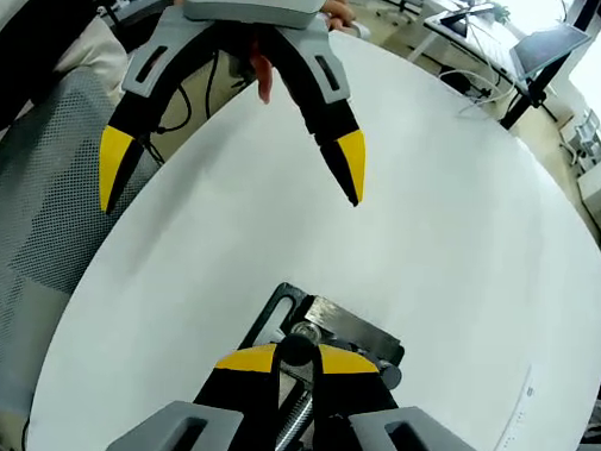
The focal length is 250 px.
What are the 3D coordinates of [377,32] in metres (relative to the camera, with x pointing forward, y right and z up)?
(2.089, 0.874, 2.122)

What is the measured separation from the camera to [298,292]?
21.6 centimetres

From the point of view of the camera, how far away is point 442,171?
304 millimetres

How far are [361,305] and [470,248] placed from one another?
0.17m

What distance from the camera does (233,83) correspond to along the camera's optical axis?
130.2cm

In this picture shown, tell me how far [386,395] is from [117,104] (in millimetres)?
325

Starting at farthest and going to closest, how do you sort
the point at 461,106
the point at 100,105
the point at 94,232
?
1. the point at 461,106
2. the point at 94,232
3. the point at 100,105

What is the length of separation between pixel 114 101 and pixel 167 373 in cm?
28.1

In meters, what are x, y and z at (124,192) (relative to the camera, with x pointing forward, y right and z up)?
(0.241, -0.205, 0.039)

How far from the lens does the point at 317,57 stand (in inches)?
5.37

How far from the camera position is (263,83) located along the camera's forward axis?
0.599 feet

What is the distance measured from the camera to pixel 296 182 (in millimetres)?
265

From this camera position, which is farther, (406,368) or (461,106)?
(461,106)

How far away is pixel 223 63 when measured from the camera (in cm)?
142.3

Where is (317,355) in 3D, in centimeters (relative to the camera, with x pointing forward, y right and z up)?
(10.3, 0.8, -5.8)

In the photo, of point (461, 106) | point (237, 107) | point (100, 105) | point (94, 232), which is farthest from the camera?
point (461, 106)

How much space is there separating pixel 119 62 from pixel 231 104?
16.2 cm

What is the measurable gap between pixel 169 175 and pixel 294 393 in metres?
0.25

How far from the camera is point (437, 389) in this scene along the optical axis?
0.645ft

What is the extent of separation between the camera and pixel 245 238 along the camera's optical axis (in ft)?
0.77

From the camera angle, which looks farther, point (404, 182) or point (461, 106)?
point (461, 106)

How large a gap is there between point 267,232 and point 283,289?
2.26 inches
